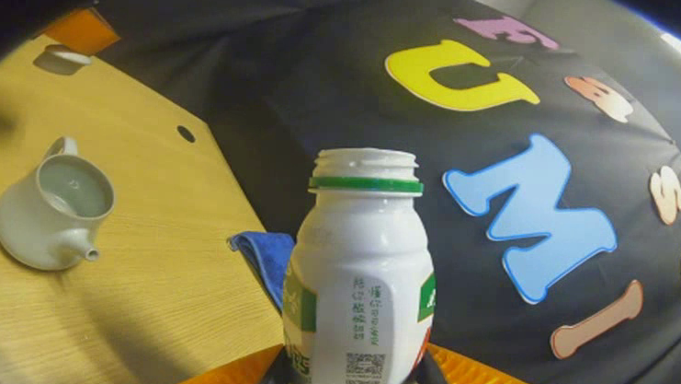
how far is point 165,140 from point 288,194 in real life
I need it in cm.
27.1 cm
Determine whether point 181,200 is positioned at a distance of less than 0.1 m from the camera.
no
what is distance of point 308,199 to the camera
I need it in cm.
56.7 cm
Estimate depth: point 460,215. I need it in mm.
501 mm
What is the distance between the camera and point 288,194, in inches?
22.6 in
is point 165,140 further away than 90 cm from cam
no
